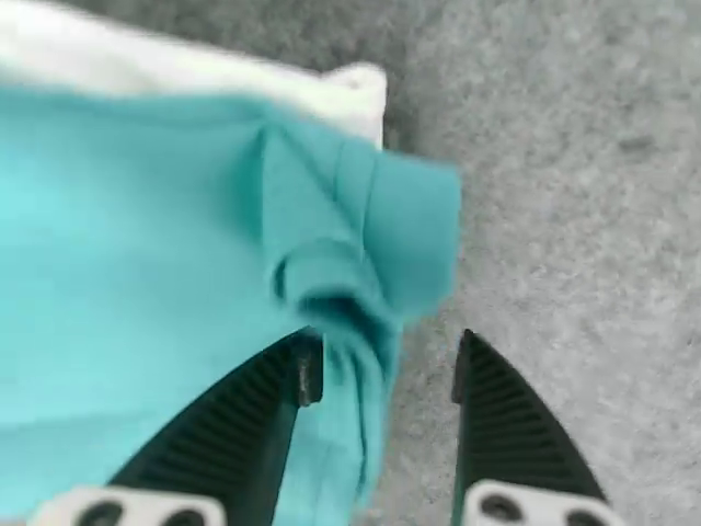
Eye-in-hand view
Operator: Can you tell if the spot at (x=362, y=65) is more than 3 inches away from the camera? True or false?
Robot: true
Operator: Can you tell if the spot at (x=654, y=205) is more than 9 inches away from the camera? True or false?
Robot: false
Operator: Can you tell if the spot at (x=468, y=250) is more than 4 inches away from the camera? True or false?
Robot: true
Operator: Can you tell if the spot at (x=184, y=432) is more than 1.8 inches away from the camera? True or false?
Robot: true
